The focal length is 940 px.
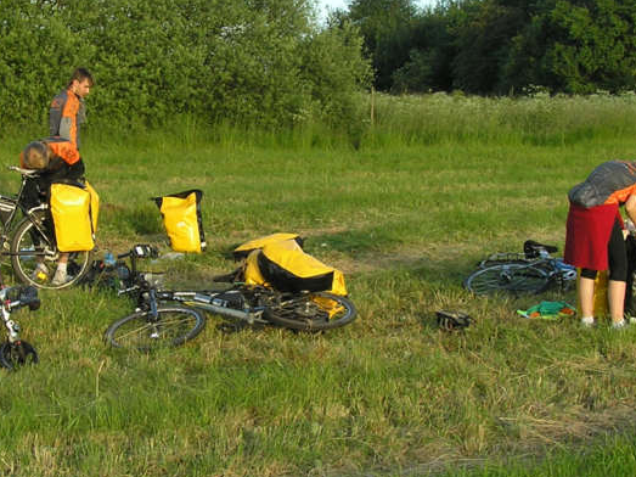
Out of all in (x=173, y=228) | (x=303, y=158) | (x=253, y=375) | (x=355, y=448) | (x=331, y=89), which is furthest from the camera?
(x=331, y=89)

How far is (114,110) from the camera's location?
20.9 m

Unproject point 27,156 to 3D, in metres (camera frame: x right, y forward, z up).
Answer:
(-2.64, 8.37, 0.74)

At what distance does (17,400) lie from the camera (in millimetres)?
4989

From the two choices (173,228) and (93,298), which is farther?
(173,228)

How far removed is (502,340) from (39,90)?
15.5 m

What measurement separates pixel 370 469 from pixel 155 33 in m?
18.1

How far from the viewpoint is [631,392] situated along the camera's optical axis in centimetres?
573

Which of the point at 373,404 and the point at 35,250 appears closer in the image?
the point at 373,404

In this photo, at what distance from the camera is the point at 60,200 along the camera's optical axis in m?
7.88

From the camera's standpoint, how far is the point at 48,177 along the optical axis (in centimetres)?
861

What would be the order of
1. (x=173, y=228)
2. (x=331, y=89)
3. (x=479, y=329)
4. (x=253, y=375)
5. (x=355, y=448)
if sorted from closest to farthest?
(x=355, y=448) < (x=253, y=375) < (x=479, y=329) < (x=173, y=228) < (x=331, y=89)

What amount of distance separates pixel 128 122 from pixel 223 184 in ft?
22.4

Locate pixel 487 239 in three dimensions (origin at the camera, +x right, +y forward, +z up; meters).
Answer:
(1.98, 11.16, 0.00)

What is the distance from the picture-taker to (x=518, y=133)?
931 inches

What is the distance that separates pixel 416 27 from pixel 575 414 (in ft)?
190

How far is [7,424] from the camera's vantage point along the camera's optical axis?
183 inches

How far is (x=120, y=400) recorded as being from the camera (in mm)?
5068

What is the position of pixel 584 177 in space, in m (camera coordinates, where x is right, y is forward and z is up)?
(4.87, 17.48, 1.14)

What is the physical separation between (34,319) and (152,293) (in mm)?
981

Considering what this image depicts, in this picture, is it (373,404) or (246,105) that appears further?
(246,105)

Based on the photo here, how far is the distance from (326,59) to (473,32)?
32.7m

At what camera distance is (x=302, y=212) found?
1233 centimetres
